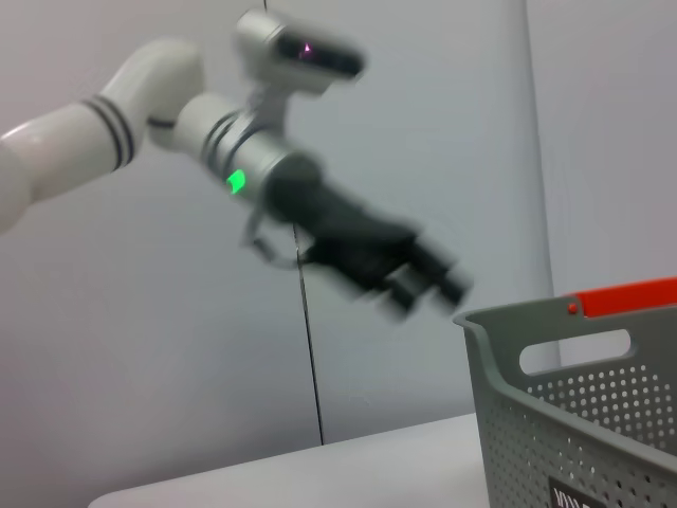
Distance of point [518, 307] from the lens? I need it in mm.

552 mm

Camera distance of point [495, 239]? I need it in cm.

93 cm

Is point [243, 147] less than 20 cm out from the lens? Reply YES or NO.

NO

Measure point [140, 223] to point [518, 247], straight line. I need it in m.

0.53 m

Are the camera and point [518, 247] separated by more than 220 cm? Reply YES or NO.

NO

